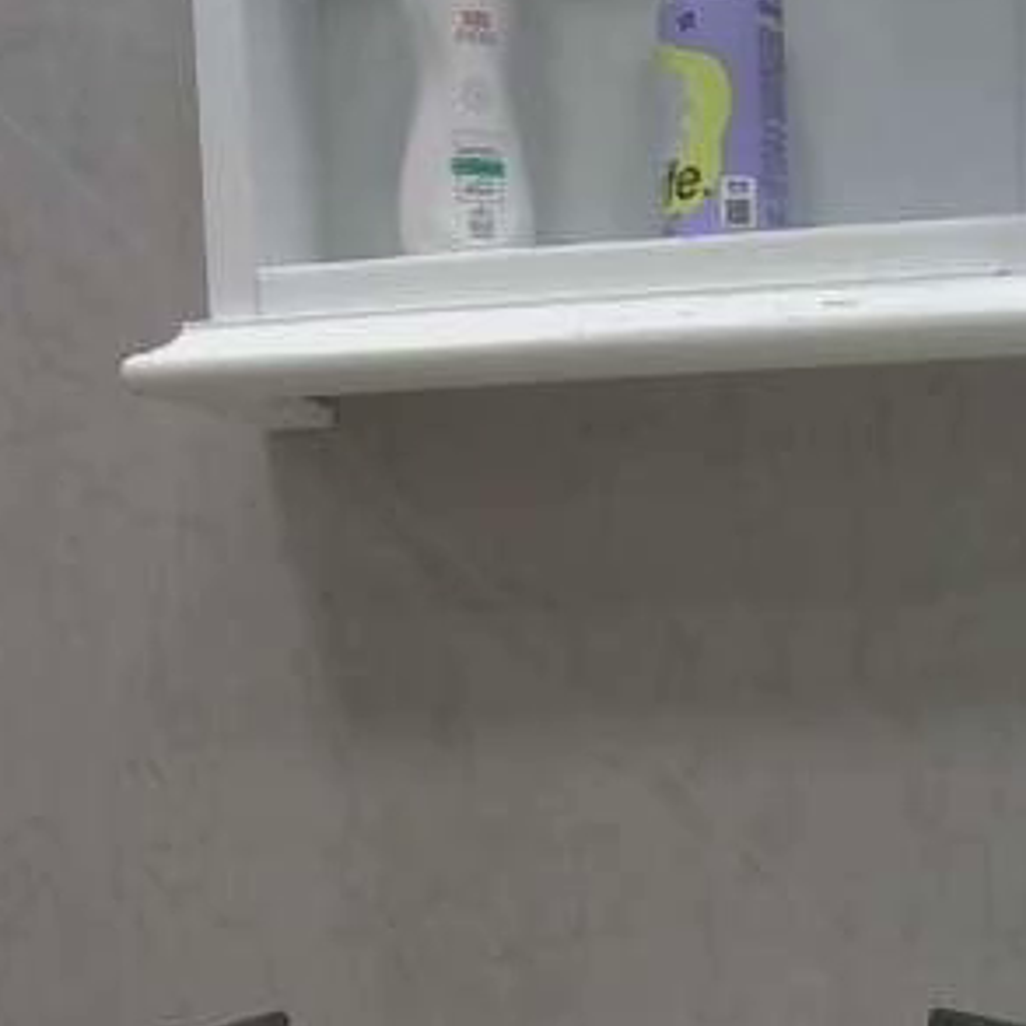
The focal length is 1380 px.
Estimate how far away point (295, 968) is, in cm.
57.9
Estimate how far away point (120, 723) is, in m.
0.58
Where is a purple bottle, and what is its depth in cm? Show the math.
Pixel: (726, 180)
Opposite edges: (663, 69), (782, 66)
Size in pixels = sqrt((782 - 663)^2 + (69 - 66)^2) = 119 px
True size: about 4.1 cm
Distance = focal length * true size / size in pixels = 1380 * 4.1 / 119 = 47.5 cm
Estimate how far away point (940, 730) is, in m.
0.53
